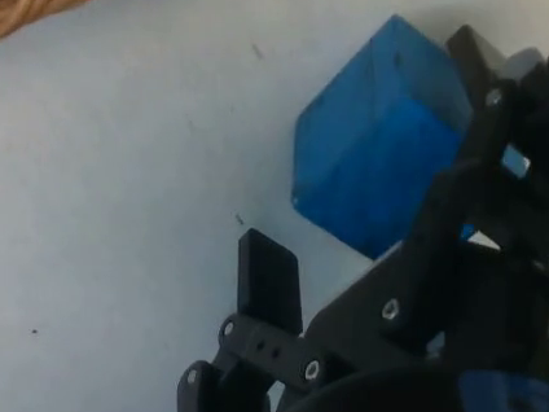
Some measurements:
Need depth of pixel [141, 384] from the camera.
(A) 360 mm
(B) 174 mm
(A) 360 mm

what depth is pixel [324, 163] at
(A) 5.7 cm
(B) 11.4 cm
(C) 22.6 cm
(C) 22.6 cm

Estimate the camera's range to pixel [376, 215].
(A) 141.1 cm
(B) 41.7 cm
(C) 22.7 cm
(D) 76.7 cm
(C) 22.7 cm

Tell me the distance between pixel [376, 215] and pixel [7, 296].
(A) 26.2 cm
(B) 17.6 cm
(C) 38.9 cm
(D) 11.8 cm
(B) 17.6 cm

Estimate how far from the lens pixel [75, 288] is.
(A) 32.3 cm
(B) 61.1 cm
(A) 32.3 cm

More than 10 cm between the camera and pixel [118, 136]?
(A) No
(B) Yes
(B) Yes

